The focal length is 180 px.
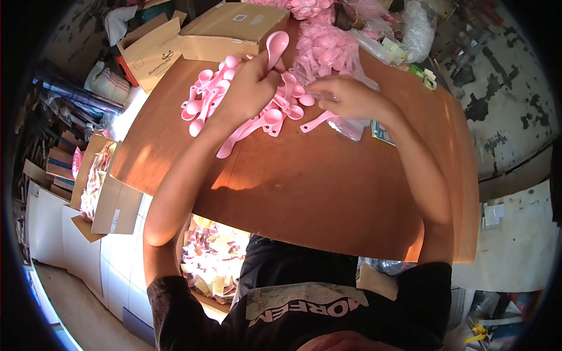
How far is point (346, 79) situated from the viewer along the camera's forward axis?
249 millimetres

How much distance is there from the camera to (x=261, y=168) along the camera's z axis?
334 millimetres

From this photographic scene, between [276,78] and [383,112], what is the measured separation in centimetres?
15.9

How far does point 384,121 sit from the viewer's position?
9.06 inches

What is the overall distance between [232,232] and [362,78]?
93.0cm

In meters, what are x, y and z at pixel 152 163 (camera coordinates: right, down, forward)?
(-0.291, -0.037, 0.306)

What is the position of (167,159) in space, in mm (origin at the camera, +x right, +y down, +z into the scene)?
(-250, -42, 312)

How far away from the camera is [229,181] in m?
0.320

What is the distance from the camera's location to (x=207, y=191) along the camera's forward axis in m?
0.312

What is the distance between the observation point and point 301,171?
1.124 feet

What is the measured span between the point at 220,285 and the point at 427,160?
1.052 metres

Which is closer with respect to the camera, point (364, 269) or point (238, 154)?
point (238, 154)

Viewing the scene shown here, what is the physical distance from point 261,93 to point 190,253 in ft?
3.279

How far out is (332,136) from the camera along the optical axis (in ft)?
1.235

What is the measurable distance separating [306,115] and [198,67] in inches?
13.36

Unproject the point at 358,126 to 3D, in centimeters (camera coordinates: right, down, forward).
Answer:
(15.9, -12.3, 37.8)

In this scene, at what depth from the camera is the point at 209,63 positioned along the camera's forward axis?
1.286 ft

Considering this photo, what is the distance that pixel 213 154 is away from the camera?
0.225 meters

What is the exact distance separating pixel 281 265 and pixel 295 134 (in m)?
0.328
